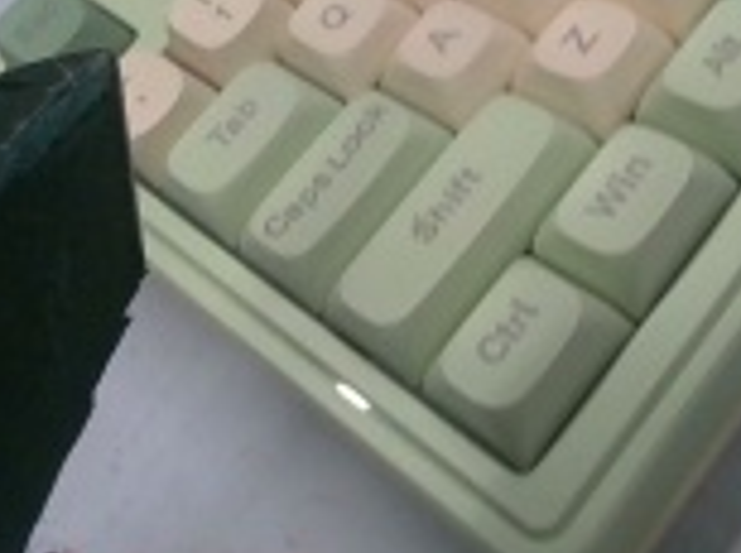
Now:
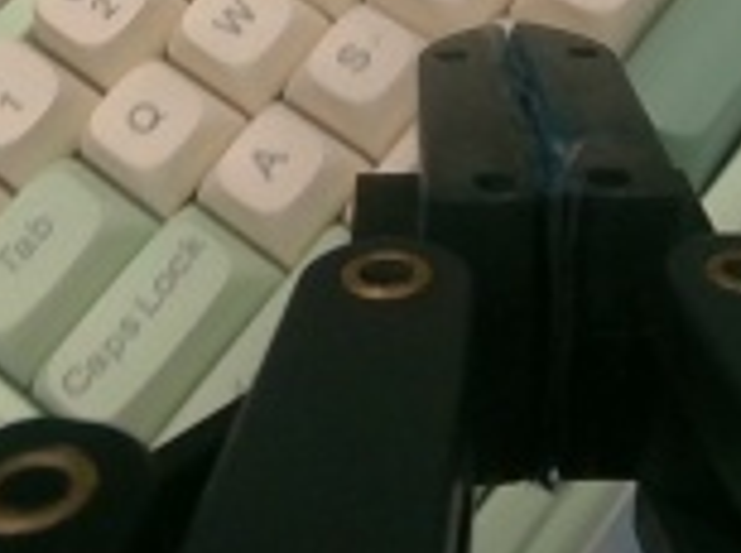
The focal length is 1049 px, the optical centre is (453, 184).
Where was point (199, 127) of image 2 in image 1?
[381, 20]
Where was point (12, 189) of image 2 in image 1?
[218, 87]
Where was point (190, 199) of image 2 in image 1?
[373, 81]
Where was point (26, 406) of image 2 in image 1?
[234, 260]
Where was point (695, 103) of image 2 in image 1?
out of view
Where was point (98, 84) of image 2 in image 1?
out of view
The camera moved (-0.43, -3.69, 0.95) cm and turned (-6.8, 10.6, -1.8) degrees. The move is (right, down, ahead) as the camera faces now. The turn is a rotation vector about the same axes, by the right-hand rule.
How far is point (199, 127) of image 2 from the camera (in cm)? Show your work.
Match in image 1: (381, 20)
Lens distortion: small
Without the rotation = (381, 20) rotated by (6.8, -10.6, 1.8) degrees = (184, -124)
Parallax in y = -124 - 127 = -251 px
Pixels from centre = -124 - 184 = -308 px
Depth = (focal length · move down - pixels from centre · move ahead) / parallax = (1049 · (-3.69) - (-308) · 0.95) / (-251) = (-3870.81 - (-292.6)) / (-251) = -3578.21 / (-251) = 14.3 cm
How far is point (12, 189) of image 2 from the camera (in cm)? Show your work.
Match in image 1: (218, 87)
Lens distortion: small
Without the rotation = (218, 87) rotated by (6.8, -10.6, 1.8) degrees = (1, -62)
Parallax in y = -62 - 189 = -251 px
Pixels from centre = -62 - 184 = -246 px
Depth = (focal length · move down - pixels from centre · move ahead) / parallax = (1049 · (-3.69) - (-246) · 0.95) / (-251) = (-3870.81 - (-233.7)) / (-251) = -3637.11 / (-251) = 14.5 cm
